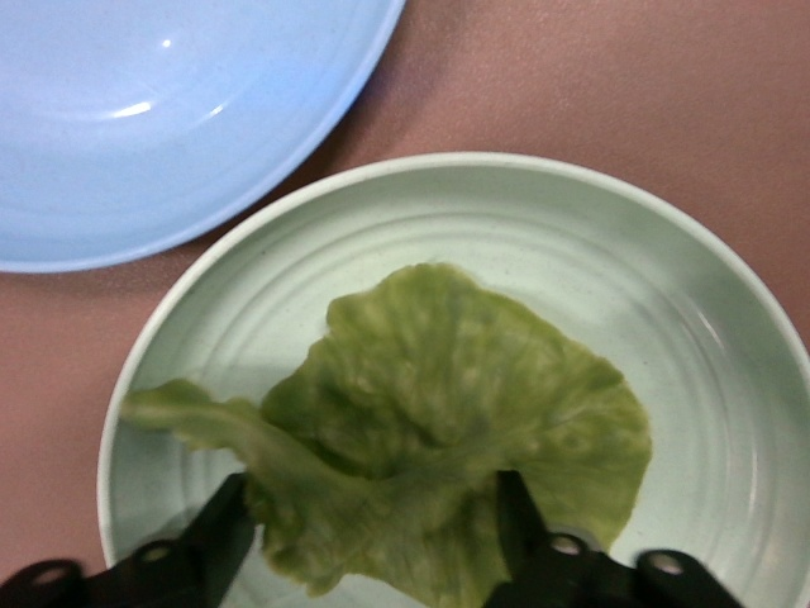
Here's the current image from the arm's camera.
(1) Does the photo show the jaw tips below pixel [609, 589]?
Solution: No.
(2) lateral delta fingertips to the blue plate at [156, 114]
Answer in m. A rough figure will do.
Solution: 0.06 m to the left or so.
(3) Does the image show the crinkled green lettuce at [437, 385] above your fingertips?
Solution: Yes.
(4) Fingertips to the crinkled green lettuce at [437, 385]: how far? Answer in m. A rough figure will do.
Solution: About 0.05 m.
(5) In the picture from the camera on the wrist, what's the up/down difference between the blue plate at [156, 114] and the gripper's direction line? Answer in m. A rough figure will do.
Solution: Estimate: 0.11 m up.
